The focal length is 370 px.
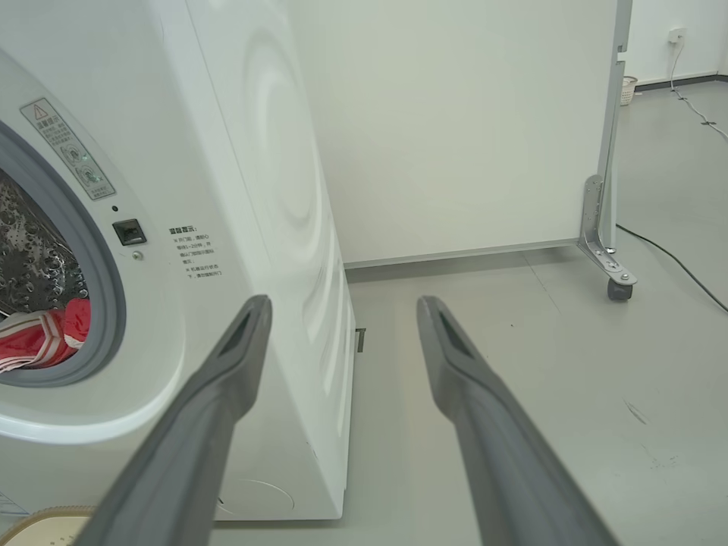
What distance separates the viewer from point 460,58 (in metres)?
0.808

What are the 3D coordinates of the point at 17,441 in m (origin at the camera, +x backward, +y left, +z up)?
(-0.423, 0.454, -0.220)

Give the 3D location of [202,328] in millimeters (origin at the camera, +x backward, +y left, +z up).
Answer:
(-329, 149, -51)

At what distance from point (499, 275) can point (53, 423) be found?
1.004m

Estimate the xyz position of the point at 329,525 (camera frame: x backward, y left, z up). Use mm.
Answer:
(-527, 51, -379)

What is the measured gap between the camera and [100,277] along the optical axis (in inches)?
12.71

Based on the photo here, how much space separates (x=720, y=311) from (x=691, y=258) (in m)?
0.224

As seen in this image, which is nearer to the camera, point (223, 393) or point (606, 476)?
point (223, 393)

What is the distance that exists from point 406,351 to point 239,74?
2.122ft

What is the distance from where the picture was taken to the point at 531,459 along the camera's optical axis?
63 mm

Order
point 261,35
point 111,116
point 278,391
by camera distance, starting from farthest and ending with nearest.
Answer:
point 261,35
point 278,391
point 111,116

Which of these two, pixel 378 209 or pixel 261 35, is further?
pixel 378 209

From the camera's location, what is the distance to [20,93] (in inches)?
9.98

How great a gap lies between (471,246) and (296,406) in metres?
0.744

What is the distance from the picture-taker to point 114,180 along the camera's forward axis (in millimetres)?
283

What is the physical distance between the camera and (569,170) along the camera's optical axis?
91.6 centimetres

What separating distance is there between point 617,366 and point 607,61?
1.997 ft

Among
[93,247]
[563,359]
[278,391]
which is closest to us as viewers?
[93,247]

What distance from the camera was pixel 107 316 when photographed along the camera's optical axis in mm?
343

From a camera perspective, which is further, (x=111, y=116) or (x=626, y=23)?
(x=626, y=23)

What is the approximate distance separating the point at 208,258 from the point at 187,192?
53 mm

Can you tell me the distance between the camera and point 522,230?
988 mm

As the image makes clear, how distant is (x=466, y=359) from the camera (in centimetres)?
9.1
